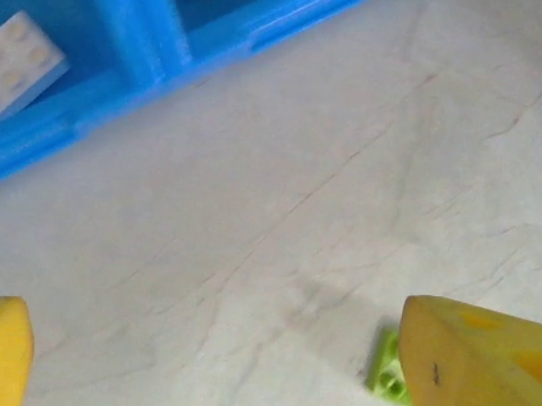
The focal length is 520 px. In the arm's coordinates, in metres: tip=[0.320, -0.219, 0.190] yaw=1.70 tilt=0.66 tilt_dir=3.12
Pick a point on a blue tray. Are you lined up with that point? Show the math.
Blue tray: pixel (113, 94)
Spot straight below the gripper: (174, 264)
Gap right in the image ≈ -0.027 m
Gap up in the image ≈ 0.071 m
Image right, in the arm's axes = (cos(yaw), sin(yaw)) = (cos(1.70), sin(1.70)) = (-0.129, 0.992)
Image up, in the arm's axes = (-sin(yaw), cos(yaw)) = (-0.992, -0.129)
Move = gap right × image right + gap up × image up = -0.027 × (-0.129, 0.992) + 0.071 × (-0.992, -0.129) = (-0.067, -0.036) m
Target = tip + move = (0.320, -0.219) + (-0.067, -0.036) = (0.253, -0.255) m
Length of the move = √((-0.067)² + (-0.036)²) = 0.076 m
Lined up (within 0.02 m)? 0.076 ≥ 0.02, so no
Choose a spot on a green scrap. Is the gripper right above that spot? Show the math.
Green scrap: pixel (390, 374)
Spot straight below the gripper: (174, 264)
Gap right in the image ≈ 0.108 m
Gap up in the image ≈ -0.055 m
Image right, in the arm's axes = (cos(yaw), sin(yaw)) = (cos(1.70), sin(1.70)) = (-0.129, 0.992)
Image up, in the arm's axes = (-sin(yaw), cos(yaw)) = (-0.992, -0.129)
Move = gap right × image right + gap up × image up = 0.108 × (-0.129, 0.992) + (-0.055) × (-0.992, -0.129) = (0.041, 0.114) m
Target = tip + move = (0.320, -0.219) + (0.041, 0.114) = (0.361, -0.105) m
Length of the move = √(0.041² + 0.114²) = 0.121 m
Lined up (within 0.02 m)? 0.121 ≥ 0.02, so no
